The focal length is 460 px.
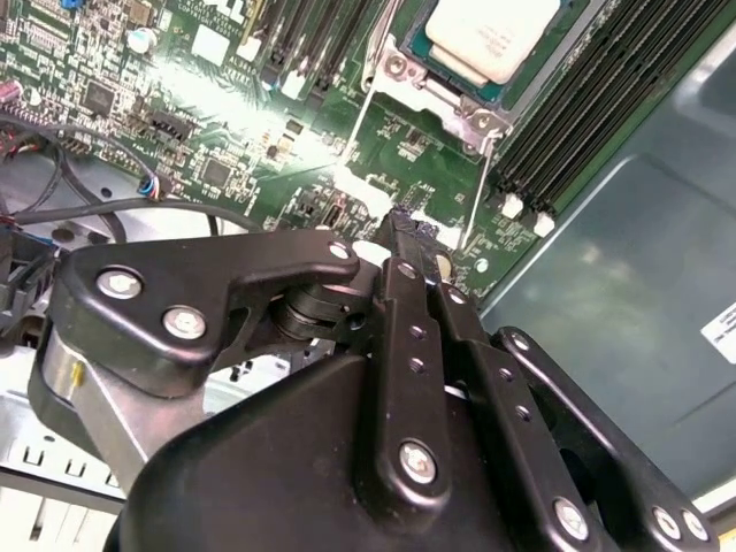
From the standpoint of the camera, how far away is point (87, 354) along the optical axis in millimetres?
68

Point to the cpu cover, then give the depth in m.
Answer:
(469, 107), 0.204 m

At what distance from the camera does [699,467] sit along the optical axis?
12.8 centimetres

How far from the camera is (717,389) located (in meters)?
0.139

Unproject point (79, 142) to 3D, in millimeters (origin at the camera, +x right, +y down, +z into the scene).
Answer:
(-135, -62, 214)

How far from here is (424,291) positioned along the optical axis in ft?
0.378

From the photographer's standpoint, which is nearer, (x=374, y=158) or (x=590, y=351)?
(x=590, y=351)

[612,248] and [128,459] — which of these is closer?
[128,459]

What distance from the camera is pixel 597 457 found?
9.6 cm

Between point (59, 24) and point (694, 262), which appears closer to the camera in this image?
point (694, 262)

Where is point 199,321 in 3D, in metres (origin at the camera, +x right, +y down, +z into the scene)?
(-0.026, 0.008, 0.072)

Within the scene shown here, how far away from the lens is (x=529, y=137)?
21.2 centimetres

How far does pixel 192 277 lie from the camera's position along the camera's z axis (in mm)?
80

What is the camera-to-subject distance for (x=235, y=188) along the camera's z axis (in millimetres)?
228

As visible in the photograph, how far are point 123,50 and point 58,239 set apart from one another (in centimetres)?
11.8

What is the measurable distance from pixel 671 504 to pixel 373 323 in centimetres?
6.6

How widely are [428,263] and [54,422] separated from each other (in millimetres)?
100

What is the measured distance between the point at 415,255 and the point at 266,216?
0.120 meters
